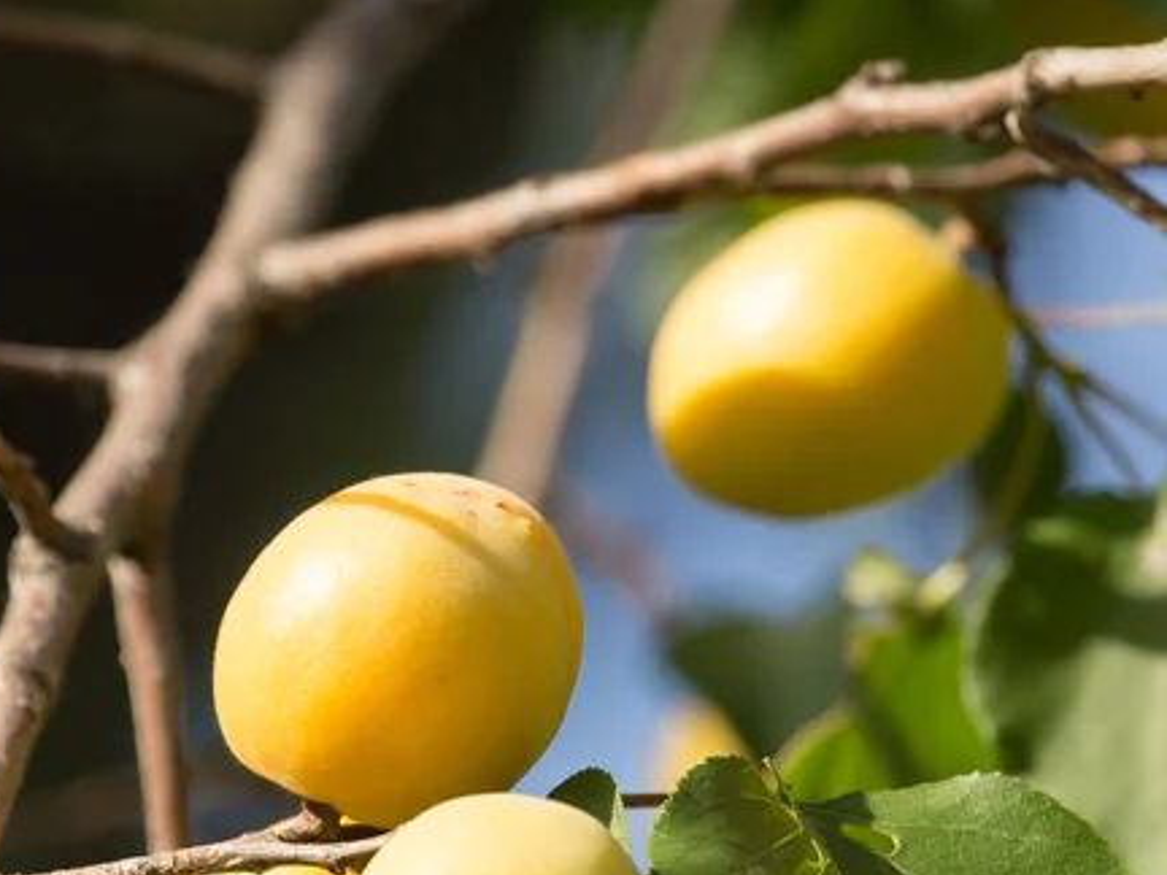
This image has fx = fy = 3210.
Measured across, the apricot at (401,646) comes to 4.3 centimetres.
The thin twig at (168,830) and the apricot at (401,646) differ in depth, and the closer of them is the apricot.
